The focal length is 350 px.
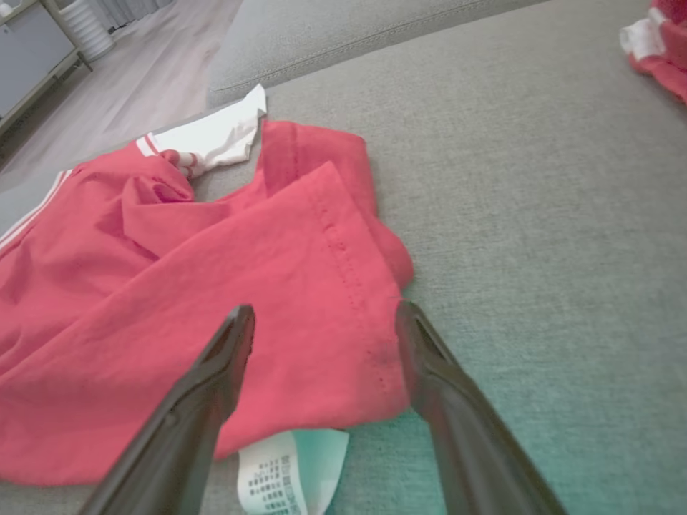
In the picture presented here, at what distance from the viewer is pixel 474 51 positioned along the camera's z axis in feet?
0.862

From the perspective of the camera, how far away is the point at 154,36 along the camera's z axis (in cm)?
250.1

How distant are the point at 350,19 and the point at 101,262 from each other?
1.421 ft

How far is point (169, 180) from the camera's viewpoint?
212 millimetres

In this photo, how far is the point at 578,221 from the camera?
149 millimetres

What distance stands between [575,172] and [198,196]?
0.212 m

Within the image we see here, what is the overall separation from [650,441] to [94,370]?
0.665 feet

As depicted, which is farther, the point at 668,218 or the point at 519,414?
the point at 668,218

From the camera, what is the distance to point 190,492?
60 millimetres

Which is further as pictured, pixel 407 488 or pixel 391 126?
pixel 391 126

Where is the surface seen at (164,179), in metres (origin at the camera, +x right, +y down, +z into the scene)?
(-0.110, -0.048, 0.212)

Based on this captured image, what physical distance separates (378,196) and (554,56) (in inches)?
5.85

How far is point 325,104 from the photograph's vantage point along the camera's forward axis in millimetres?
269

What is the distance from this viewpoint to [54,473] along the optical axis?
5.45 inches

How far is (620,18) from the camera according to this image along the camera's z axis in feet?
0.793

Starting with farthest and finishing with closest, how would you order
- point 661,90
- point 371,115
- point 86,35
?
point 86,35 > point 371,115 > point 661,90

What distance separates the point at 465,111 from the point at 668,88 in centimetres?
9.2

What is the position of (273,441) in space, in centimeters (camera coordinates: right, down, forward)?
(-2.6, 6.9, 12.5)

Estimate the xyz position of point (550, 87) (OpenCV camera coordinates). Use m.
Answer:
(0.114, -0.094, 0.208)

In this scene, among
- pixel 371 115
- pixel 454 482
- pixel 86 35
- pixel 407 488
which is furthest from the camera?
pixel 86 35

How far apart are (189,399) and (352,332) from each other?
6.6 cm

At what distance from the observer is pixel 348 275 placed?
0.441ft

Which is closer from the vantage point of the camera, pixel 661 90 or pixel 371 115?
pixel 661 90
